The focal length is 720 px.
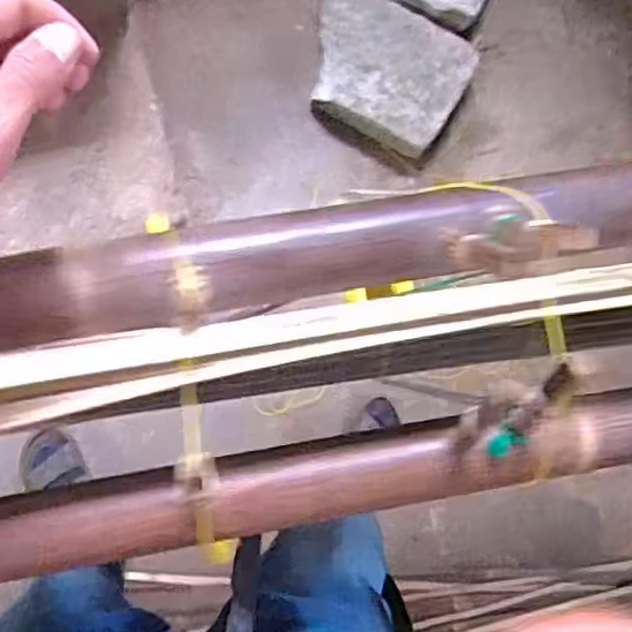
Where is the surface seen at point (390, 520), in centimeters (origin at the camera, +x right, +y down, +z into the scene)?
(13.5, 37.6, 130.6)

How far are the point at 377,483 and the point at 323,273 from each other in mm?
128

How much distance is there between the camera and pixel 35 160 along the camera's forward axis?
100.6cm

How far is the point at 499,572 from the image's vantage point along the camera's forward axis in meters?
1.281

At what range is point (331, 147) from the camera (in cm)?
126.9

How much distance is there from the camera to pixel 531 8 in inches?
53.42

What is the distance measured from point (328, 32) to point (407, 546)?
901 millimetres

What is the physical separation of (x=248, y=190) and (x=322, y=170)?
5.15 inches

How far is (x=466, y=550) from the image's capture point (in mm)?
1304

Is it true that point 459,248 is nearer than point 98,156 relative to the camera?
Yes

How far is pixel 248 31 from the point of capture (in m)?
1.259

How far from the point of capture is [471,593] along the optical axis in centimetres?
129.8

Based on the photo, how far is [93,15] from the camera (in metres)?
0.976

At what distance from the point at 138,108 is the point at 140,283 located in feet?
2.344

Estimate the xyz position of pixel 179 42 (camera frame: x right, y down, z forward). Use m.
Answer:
(-0.230, -0.454, 1.230)

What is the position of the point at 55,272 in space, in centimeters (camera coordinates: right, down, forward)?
(-14.0, -2.3, 38.1)

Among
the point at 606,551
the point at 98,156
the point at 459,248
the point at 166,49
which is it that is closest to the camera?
the point at 459,248

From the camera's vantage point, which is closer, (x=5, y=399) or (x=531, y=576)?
(x=5, y=399)

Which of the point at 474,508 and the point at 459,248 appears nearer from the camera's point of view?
the point at 459,248

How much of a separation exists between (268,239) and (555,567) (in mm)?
1170

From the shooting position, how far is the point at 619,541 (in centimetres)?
137.9

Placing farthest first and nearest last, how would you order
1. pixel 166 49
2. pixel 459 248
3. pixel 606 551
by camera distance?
pixel 606 551, pixel 166 49, pixel 459 248

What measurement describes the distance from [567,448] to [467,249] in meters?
0.135
